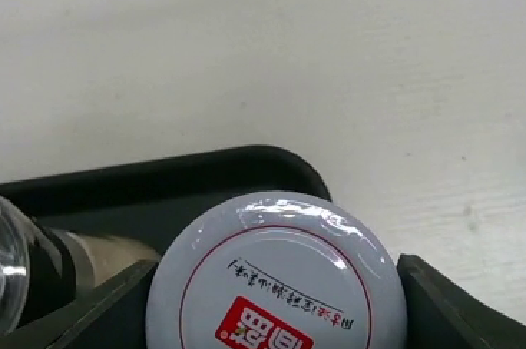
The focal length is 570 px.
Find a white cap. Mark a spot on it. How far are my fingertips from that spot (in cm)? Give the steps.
Where the fingertips would meet: at (278, 271), depth ≈ 14.9 cm
White cap: at (277, 315), depth ≈ 12.8 cm
Ahead = object depth - fingertip depth = 12.8 - 14.9 = -2.1 cm
Right of the fingertips ≈ 0.0 cm
Down from the fingertips ≈ 0.7 cm
Straight-line distance = √(ahead² + right² + down²) = √((-2.1)² + 0.0² + 0.7²) = 2.2 cm
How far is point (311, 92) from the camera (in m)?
0.306
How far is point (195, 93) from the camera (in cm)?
31.7
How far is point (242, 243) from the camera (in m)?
0.131
